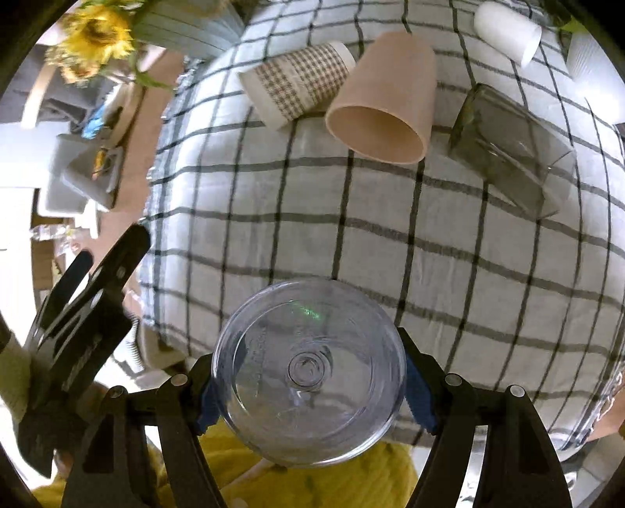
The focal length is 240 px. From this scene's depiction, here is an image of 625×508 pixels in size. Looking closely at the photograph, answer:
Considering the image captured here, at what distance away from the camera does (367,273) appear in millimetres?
193

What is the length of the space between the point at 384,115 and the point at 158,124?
378 millimetres

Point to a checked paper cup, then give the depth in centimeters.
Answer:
(300, 84), 15.0 centimeters

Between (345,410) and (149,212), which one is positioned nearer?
(345,410)

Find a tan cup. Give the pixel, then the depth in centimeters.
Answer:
(385, 97), 11.2 centimeters

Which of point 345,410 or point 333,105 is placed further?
point 333,105

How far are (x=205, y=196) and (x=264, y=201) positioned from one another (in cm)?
8.4

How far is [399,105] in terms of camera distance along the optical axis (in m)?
0.11

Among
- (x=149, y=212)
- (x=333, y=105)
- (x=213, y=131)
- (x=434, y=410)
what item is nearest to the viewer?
(x=434, y=410)

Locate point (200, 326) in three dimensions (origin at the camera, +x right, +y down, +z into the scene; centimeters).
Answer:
(-14.3, 7.1, 26.8)

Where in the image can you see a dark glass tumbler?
(508, 148)

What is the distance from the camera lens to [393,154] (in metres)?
0.17

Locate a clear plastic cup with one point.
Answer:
(308, 371)

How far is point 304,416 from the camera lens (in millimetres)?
81

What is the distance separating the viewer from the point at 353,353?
87mm

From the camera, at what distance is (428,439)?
7.00 inches

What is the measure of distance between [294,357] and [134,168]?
1.519ft

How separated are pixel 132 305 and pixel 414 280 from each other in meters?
0.45

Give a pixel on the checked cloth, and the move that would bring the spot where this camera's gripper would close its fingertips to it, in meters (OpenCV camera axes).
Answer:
(390, 242), offset (0.059, -0.057, 0.056)

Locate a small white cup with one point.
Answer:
(508, 33)

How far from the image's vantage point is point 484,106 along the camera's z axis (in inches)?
4.52

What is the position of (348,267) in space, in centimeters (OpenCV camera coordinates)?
(2.7, -0.1, 19.9)

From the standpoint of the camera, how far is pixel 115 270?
92 millimetres
